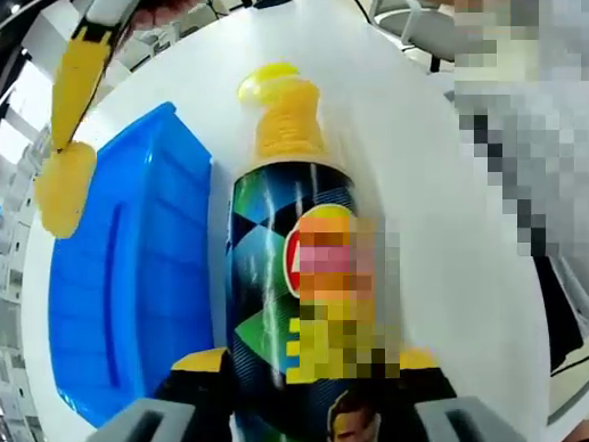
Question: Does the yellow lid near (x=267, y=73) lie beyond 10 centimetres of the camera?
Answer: Yes

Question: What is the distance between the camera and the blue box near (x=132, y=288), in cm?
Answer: 9.0

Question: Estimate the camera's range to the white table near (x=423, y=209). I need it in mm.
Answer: 141

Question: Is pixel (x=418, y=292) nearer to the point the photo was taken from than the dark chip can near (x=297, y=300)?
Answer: No

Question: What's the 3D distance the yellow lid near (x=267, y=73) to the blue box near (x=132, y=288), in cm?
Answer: 24.7

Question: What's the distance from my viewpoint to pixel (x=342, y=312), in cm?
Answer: 7.7

